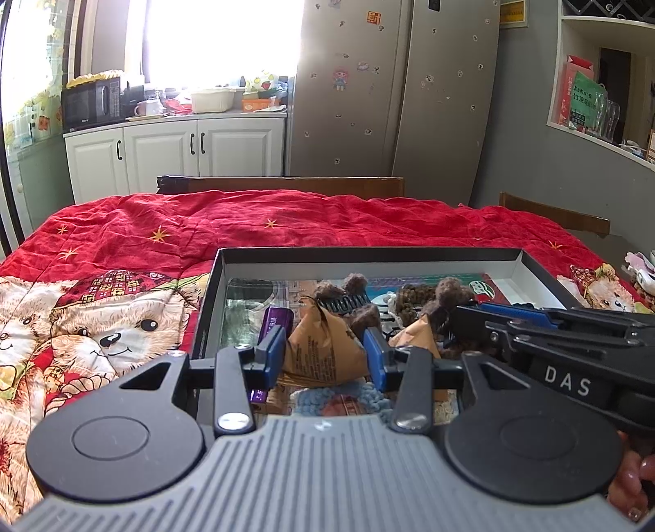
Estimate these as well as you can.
(1) Who's farther from the camera here, the open black box near x=369, y=256 or the spot at pixel x=499, y=28?
Solution: the spot at pixel x=499, y=28
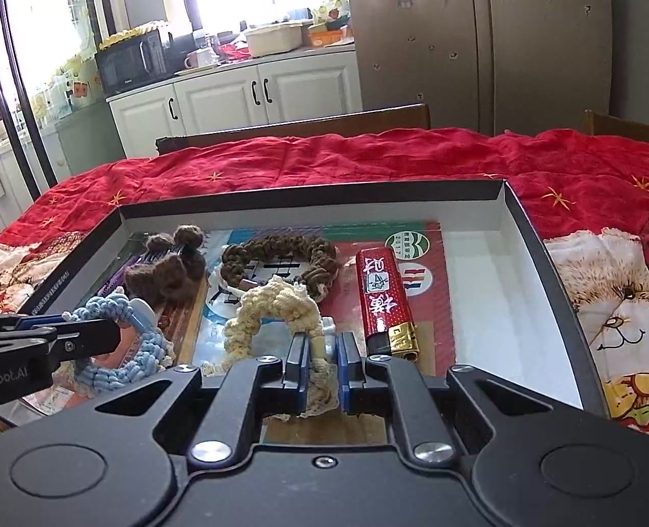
(2) Who's farther from the camera here, the red lighter near x=383, y=306 or the spot at pixel x=282, y=52?
Solution: the spot at pixel x=282, y=52
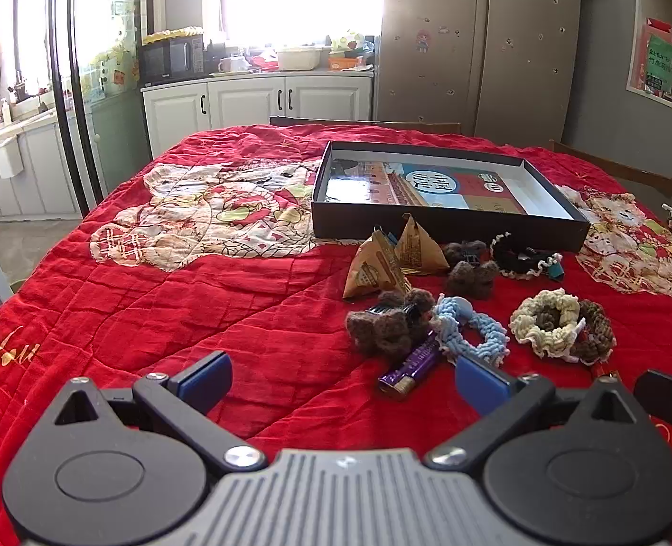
(3) Who's farther from the camera here, the red quilt near x=162, y=310 or the purple lighter near x=411, y=369?
Solution: the red quilt
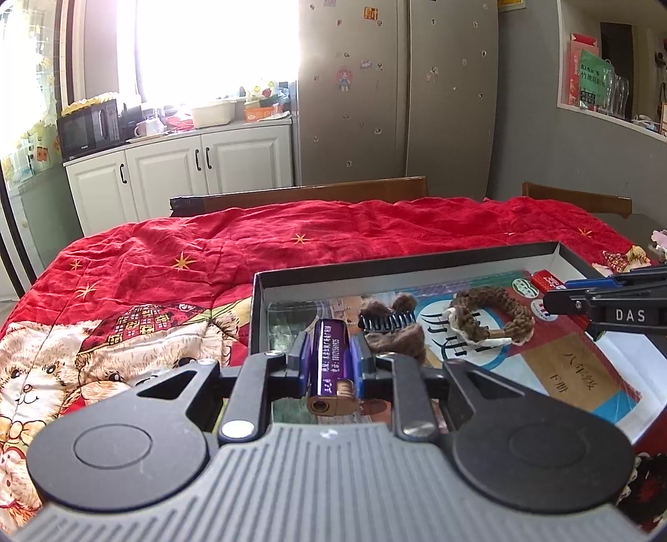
(4) Who's farther from the camera here, the purple lighter near x=332, y=367 or the spot at pixel x=206, y=63?
Solution: the spot at pixel x=206, y=63
